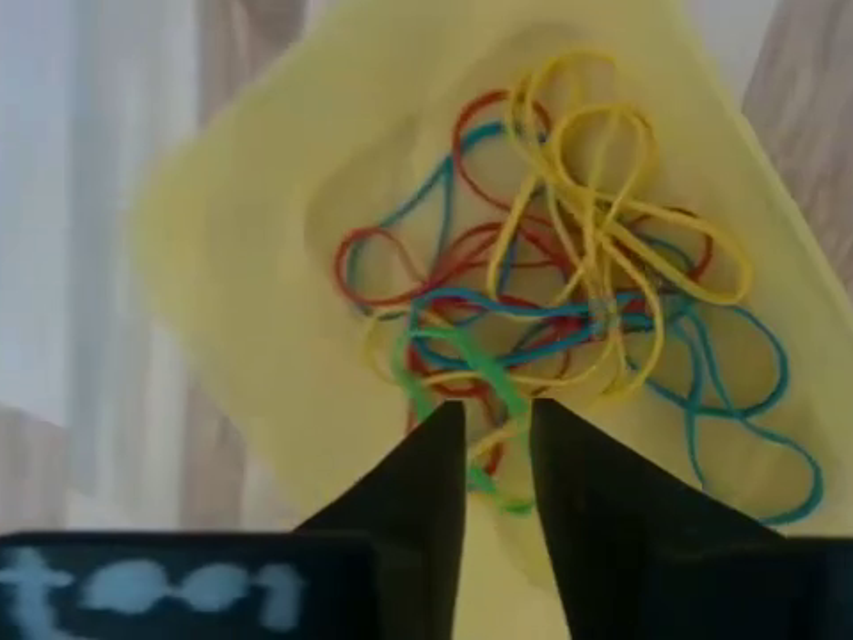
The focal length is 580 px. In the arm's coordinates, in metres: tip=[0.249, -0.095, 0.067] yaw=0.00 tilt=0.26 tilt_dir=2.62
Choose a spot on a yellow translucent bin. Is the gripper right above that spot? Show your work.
Yellow translucent bin: at (326, 144)
Where the gripper would land: (536, 336)
Gap right in the picture: about -0.070 m
Gap up in the picture: about 0.059 m
Picture right, in the arm's axes = (cos(yaw), sin(yaw)) = (cos(0.00), sin(0.00)) = (1.000, 0.000)
Picture up, in the arm's axes = (-sin(yaw), cos(yaw)) = (0.000, 1.000)
Move = gap right * picture right + gap up * picture up = -0.070 * (1.000, 0.000) + 0.059 * (0.000, 1.000) = (-0.070, 0.059) m
New position = tip + move = (0.249, -0.095) + (-0.070, 0.059) = (0.179, -0.036) m
Distance to move = sqrt((-0.070)^2 + 0.059^2) = 0.092 m
Lined up (within 0.02 m)? 0.092 >= 0.02, so no
